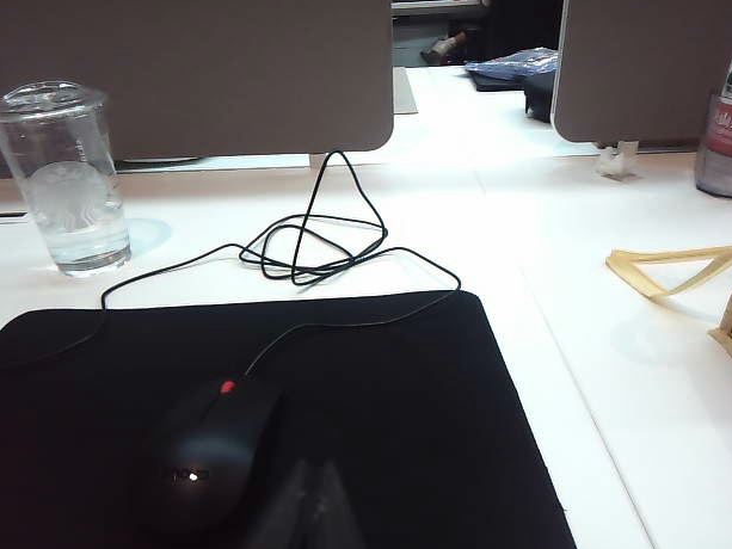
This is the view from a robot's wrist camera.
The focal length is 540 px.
1. Let me check the distance from the surface at (585, 12) to the surface at (71, 463).
25.3 in
2. Tell me if the surface at (585, 12) is nearer to the camera than 20 in.
No
3. How far from the camera would you say the surface at (18, 517) is?
10.4 in
